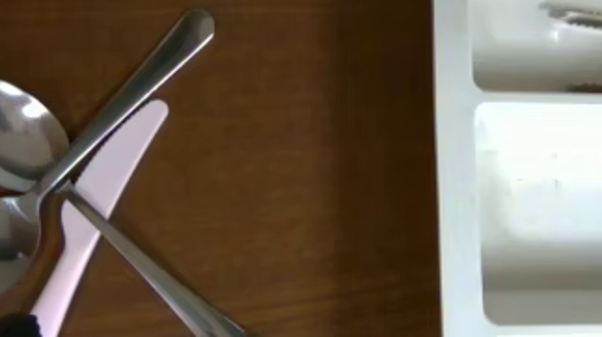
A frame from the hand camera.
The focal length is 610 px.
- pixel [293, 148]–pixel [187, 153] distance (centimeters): 5.3
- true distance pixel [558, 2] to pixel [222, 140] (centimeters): 20.3
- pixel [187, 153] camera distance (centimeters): 30.7
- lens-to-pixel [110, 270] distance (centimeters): 29.5
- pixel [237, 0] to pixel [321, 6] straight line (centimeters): 4.5
